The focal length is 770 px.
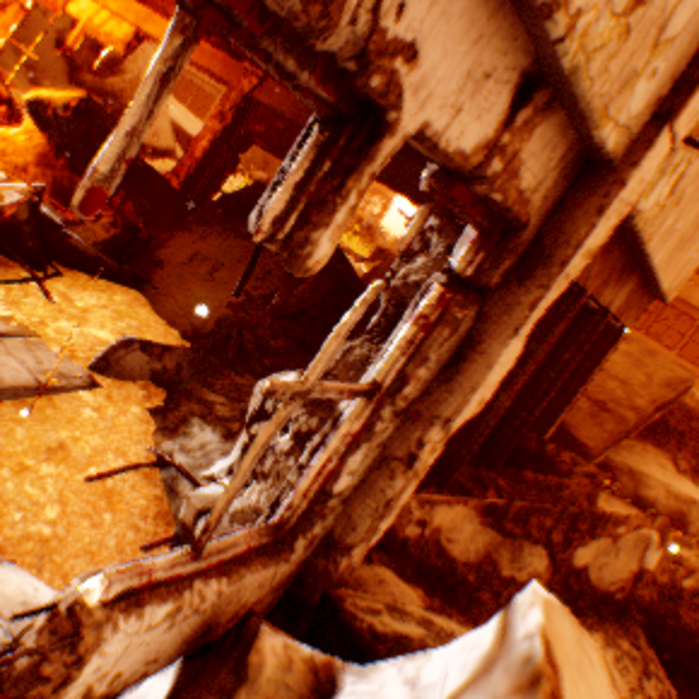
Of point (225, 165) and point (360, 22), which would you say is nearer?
point (360, 22)

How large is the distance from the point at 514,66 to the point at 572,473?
15.8 ft

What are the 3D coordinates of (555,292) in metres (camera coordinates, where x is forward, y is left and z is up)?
(3.26, -0.81, 0.24)

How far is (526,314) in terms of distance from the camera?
316 cm

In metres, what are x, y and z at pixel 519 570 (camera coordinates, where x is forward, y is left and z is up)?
(4.83, -0.95, -1.28)

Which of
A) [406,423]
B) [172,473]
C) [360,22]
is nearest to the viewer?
[360,22]

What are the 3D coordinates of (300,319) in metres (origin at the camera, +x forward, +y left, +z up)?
(6.62, 0.46, 0.28)

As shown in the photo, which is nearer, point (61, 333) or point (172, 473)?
point (172, 473)

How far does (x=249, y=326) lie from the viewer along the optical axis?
6.50 meters

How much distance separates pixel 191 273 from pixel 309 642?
397 centimetres

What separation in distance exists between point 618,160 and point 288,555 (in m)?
2.04

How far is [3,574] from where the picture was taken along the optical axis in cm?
257

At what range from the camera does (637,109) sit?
2.83m

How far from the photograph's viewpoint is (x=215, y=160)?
31.7 feet

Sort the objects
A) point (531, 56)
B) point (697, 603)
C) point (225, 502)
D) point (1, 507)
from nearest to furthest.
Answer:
point (531, 56) → point (225, 502) → point (1, 507) → point (697, 603)

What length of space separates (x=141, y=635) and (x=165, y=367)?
10.1 feet

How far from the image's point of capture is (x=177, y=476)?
458 cm

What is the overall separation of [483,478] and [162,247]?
144 inches

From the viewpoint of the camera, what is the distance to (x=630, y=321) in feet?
24.9

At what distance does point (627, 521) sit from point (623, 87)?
10.5 feet

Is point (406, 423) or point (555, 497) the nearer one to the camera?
point (406, 423)

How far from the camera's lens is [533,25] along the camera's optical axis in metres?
1.87

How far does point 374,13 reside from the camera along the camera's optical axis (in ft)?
4.64
